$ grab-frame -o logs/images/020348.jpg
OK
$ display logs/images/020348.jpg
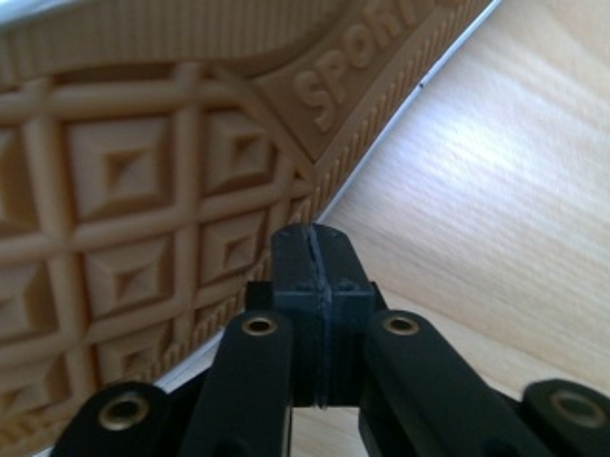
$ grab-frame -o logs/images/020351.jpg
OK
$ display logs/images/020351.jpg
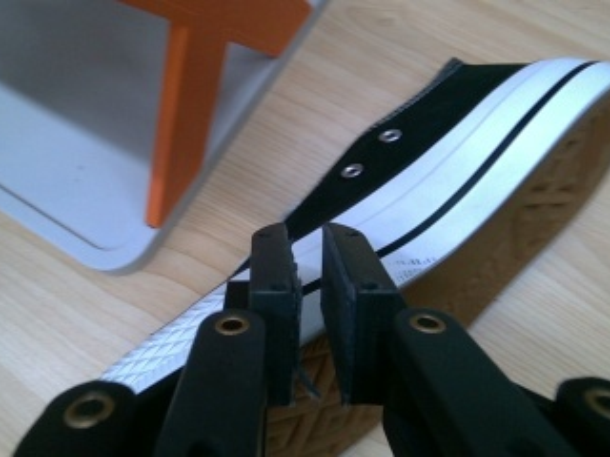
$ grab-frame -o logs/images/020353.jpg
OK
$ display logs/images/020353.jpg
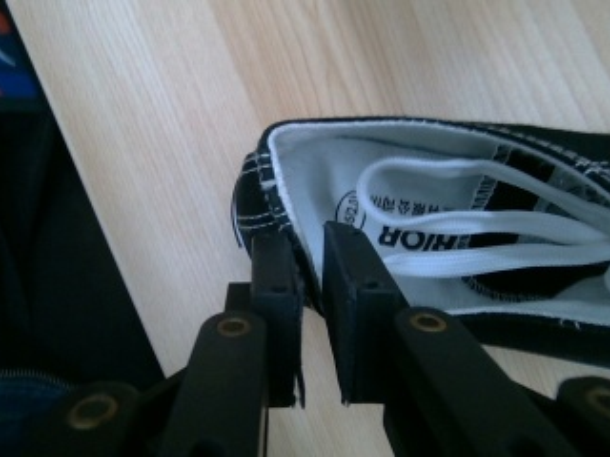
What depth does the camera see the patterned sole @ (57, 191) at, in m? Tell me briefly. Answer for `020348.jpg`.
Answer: I'd say 0.064 meters.
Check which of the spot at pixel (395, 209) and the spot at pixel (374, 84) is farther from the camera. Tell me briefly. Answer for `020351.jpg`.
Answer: The spot at pixel (374, 84).
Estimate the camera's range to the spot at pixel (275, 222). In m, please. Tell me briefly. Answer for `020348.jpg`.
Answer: Around 0.094 meters.
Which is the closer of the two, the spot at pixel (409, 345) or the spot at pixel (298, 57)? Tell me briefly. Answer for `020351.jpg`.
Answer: The spot at pixel (409, 345) is the nearer one.
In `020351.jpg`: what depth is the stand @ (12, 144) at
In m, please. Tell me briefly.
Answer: Around 0.200 meters.
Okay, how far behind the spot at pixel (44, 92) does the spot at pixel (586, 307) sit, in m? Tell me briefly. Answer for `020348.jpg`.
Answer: Close to 0.071 meters.
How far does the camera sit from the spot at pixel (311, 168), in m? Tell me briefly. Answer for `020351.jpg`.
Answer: Its depth is about 0.212 meters.
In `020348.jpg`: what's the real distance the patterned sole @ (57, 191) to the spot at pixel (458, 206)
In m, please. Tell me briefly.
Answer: Roughly 0.110 meters.
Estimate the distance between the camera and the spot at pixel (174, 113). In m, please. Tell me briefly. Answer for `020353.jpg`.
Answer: Close to 0.174 meters.
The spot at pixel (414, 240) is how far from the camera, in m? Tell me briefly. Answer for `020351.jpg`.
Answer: Its depth is about 0.124 meters.
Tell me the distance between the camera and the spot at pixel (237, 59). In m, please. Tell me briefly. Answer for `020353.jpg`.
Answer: Its depth is about 0.172 meters.
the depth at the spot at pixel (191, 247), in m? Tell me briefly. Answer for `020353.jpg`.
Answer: 0.177 meters or so.
